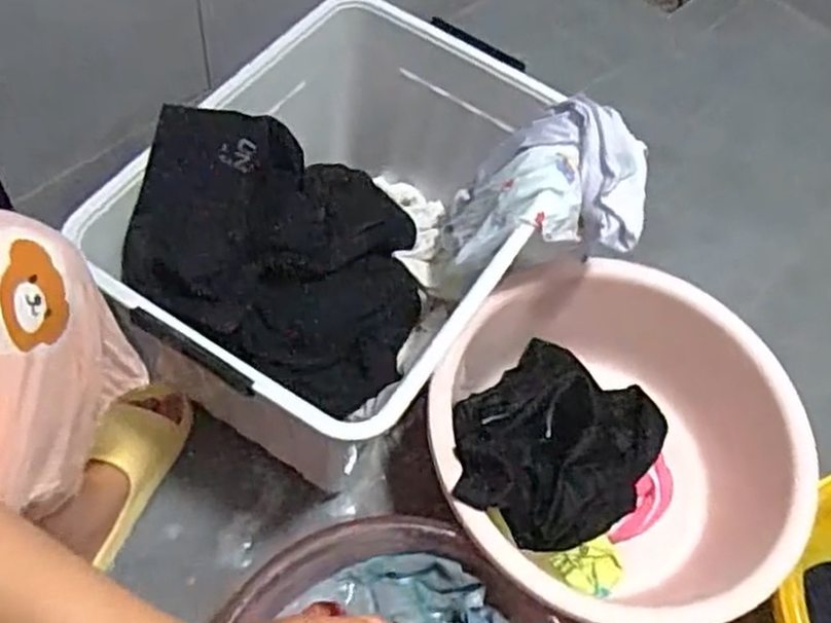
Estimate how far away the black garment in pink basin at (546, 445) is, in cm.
82.8
